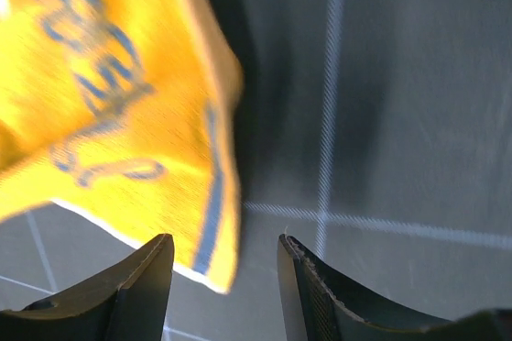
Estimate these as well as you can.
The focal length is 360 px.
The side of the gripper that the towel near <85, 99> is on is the left.
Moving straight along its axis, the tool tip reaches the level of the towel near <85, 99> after 7 centimeters.
